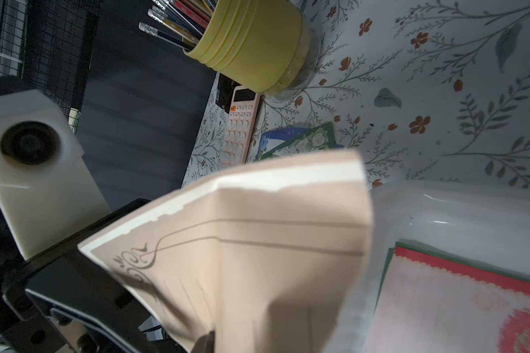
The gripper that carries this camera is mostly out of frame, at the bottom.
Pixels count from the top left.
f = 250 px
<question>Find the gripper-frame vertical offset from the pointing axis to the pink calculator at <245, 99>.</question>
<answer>Up: 2.1 inches</answer>
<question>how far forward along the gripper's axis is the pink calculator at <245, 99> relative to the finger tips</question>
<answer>16.4 inches</answer>
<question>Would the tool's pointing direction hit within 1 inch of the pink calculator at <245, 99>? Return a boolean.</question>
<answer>False</answer>
